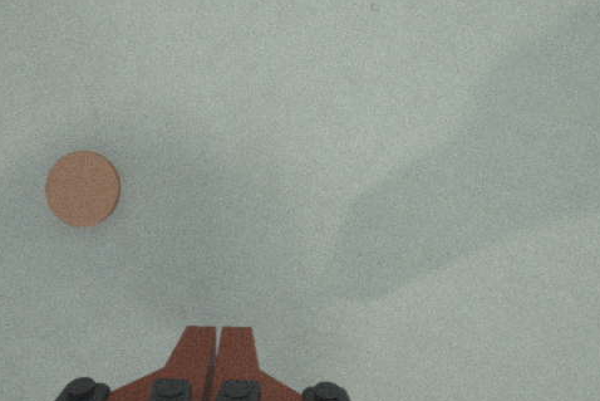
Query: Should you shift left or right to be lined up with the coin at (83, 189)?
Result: Left!
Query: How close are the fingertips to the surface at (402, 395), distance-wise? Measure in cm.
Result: About 4.8 centimetres straight-line.
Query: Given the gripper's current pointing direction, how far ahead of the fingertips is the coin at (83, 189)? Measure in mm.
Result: Around 26 millimetres forward.
